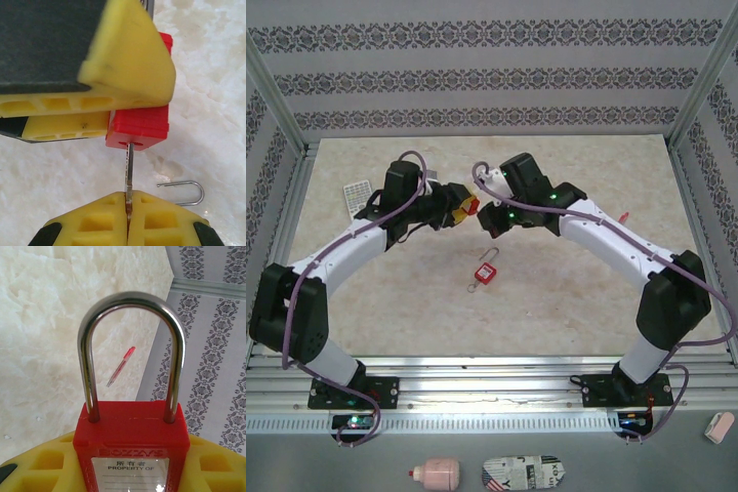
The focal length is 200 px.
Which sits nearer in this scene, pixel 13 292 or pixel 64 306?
pixel 13 292

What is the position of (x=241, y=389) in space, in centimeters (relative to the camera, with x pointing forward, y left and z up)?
(64.5, -39.0, -6.8)

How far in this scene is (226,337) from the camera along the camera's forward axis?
0.681m

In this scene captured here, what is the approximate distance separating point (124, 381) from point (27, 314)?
36.4 centimetres

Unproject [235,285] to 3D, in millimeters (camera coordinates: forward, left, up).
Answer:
(657, -376, 280)

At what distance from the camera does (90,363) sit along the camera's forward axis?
2.62 inches

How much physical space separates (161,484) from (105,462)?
0.024m

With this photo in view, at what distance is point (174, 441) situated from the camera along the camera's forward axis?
0.216 ft

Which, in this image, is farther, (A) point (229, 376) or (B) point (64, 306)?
(A) point (229, 376)

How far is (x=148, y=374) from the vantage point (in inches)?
30.17

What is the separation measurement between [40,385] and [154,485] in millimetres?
261

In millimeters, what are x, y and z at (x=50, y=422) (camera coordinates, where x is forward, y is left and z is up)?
(341, 122, -90)

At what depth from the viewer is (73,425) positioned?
40.9cm

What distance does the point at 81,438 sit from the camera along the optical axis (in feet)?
0.223

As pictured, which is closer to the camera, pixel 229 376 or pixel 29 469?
pixel 29 469

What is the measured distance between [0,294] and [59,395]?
0.178 metres

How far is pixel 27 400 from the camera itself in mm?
284

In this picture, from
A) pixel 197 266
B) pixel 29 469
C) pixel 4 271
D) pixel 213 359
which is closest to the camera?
pixel 29 469

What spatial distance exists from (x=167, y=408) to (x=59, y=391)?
11.61 inches

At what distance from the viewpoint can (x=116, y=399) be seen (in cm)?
56.6

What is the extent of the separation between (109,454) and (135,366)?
56.5 centimetres

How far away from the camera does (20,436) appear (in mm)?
290

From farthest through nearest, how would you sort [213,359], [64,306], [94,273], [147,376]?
[147,376] → [213,359] → [94,273] → [64,306]
